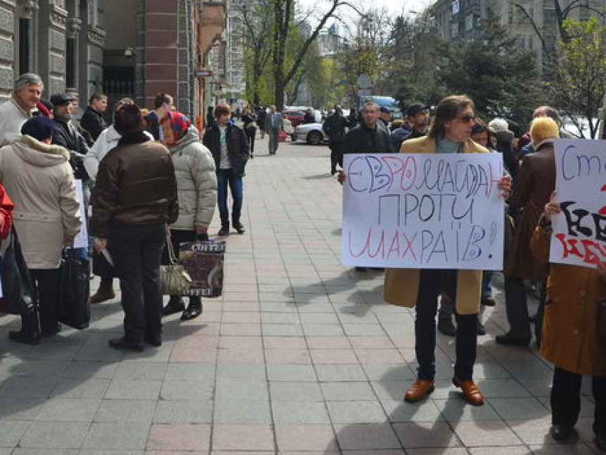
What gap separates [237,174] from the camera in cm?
1275

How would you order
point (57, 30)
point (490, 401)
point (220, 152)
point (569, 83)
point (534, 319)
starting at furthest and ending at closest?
point (569, 83) > point (57, 30) > point (220, 152) > point (534, 319) > point (490, 401)

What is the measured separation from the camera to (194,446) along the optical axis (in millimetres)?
4846

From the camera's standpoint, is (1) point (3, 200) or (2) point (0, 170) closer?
(1) point (3, 200)

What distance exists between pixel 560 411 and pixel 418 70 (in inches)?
2203

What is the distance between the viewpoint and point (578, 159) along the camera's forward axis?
4.70 metres

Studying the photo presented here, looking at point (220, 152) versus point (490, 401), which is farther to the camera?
point (220, 152)

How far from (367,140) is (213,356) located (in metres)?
4.28

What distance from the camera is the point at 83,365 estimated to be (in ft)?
20.7

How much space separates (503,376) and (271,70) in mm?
66587

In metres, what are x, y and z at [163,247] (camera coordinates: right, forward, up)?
(-1.12, 6.98, -0.16)

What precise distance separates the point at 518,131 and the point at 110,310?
5669mm

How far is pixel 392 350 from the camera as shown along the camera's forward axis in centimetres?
690

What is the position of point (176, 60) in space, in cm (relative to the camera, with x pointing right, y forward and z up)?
(-359, 2463, 475)

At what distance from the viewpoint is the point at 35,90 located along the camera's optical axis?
746 centimetres

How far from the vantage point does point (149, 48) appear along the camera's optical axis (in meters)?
24.4

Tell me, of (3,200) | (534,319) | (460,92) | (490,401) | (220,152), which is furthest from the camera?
(460,92)

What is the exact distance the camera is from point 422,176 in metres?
5.51

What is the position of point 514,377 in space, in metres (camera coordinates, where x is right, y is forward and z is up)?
(1.50, 6.29, -1.06)

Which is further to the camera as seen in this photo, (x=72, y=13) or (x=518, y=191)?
(x=72, y=13)

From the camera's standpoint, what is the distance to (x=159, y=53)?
24409 mm

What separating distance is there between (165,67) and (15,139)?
1855 cm

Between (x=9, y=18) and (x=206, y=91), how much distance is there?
125ft
